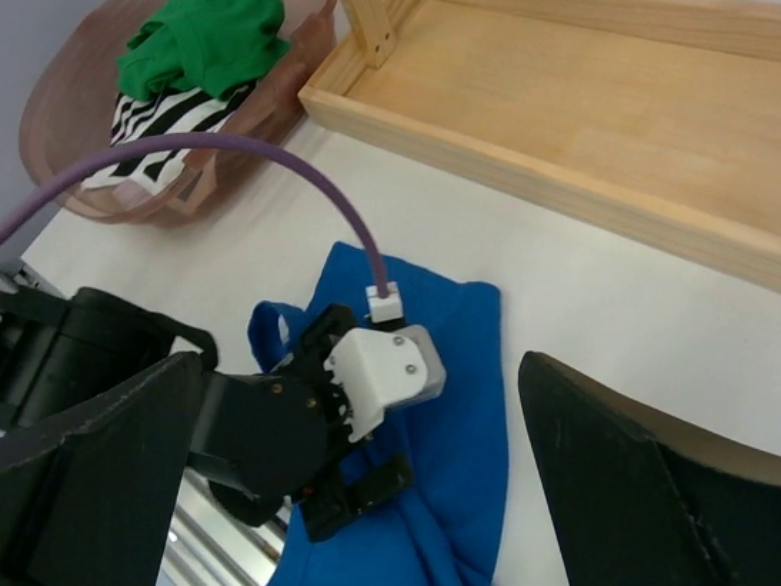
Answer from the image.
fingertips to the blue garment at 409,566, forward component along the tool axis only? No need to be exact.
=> 1 inch
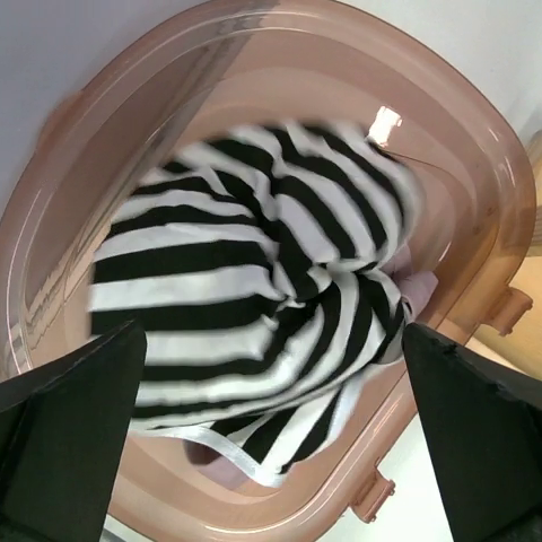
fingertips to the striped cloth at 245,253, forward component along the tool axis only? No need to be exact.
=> 5 inches
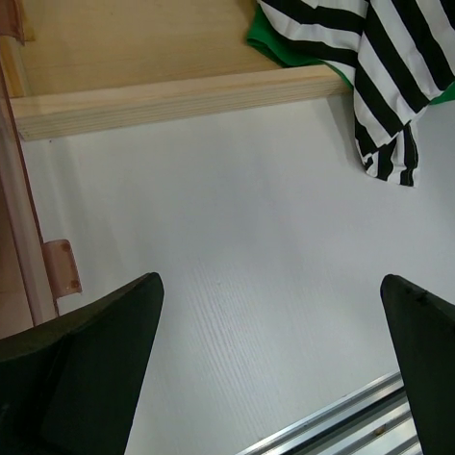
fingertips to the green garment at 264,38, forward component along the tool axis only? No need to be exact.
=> 14 inches
